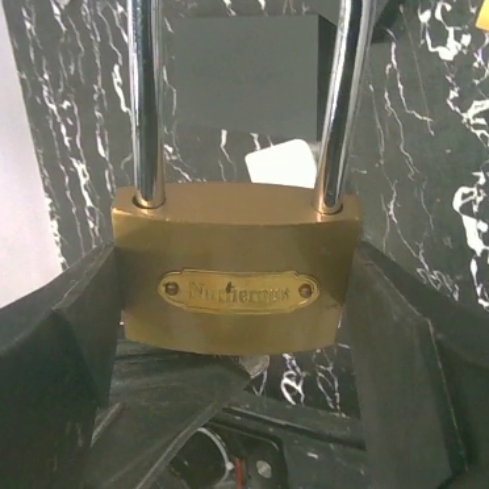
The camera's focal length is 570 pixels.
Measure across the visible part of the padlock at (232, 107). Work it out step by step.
True span ≈ 4.6 cm
Opposite edges: (130, 101), (352, 114)
Span in the image = √((352 - 130)² + (114 - 101)²) = 222 px
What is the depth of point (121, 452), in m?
0.16
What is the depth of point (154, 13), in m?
0.11
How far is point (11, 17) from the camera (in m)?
0.74
